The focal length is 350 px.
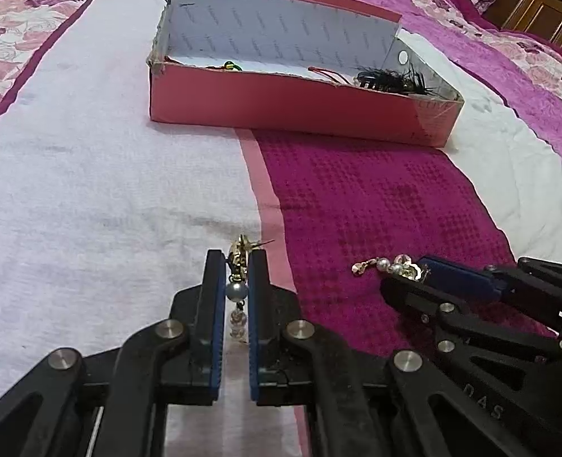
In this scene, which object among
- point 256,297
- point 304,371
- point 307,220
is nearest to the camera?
point 304,371

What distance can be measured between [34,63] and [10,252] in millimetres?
234

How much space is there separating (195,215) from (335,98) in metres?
0.131

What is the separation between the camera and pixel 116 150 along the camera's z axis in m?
0.190

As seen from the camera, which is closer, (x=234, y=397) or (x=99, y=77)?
(x=234, y=397)

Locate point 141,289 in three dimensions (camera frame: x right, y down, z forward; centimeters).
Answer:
(-5.9, 2.8, 14.0)

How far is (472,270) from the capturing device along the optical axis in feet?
0.551

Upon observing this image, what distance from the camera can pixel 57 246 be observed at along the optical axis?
13.9 cm

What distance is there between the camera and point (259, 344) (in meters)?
0.079

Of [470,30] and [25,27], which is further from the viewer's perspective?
[470,30]

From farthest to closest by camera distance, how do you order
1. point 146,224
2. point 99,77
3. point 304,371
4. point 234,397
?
1. point 99,77
2. point 146,224
3. point 234,397
4. point 304,371

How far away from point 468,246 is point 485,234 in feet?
0.077

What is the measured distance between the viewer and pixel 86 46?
28.4 cm

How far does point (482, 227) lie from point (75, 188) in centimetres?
26.6

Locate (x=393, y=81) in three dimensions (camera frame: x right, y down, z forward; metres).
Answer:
(0.106, -0.128, 0.282)

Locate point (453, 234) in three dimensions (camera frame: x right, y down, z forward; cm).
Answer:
(11.6, 0.8, 21.1)

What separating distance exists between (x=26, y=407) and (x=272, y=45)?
0.384 m

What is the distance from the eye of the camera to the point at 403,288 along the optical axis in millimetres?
159

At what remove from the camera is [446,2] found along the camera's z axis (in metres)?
1.143

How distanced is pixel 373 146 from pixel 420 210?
0.070 meters

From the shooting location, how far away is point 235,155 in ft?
0.697

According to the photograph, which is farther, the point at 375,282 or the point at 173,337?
the point at 375,282

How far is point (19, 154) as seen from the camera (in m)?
0.167
